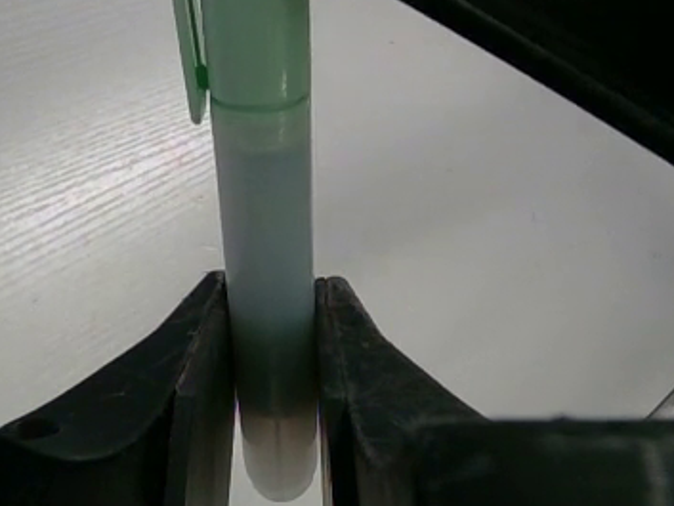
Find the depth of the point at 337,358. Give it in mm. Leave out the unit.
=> 99
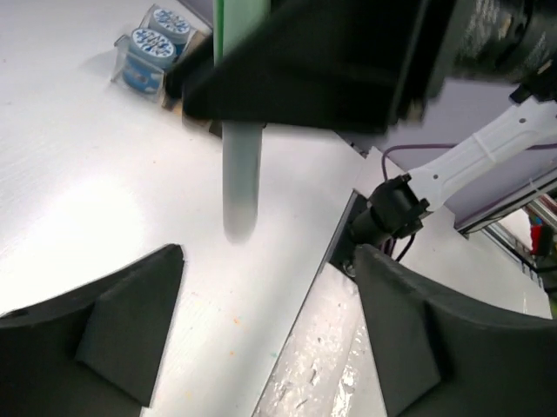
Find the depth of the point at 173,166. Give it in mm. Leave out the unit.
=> 486
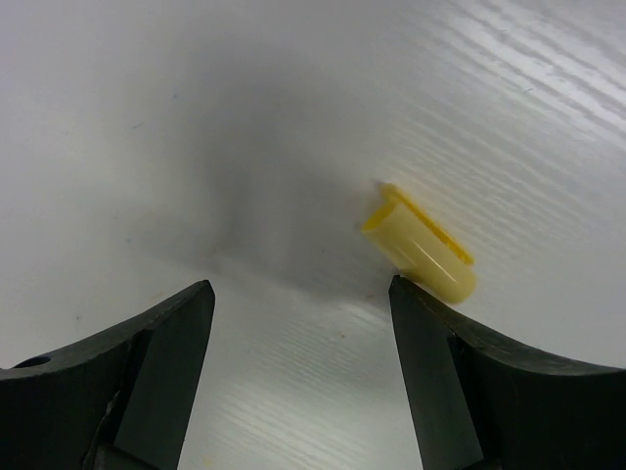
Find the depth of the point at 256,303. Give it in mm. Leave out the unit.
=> 164
